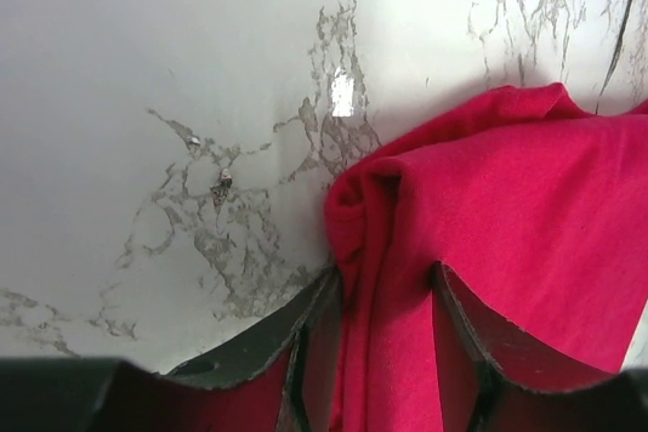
Question: How far should I advance the hand so its fingertips are level with the cloth at (x=550, y=202) in millimeters?
Answer: 44 millimetres

Question: Determine the left-right offset of the cloth at (x=550, y=202) from the fingertips. I need it in millimeters.
Answer: 66 millimetres right

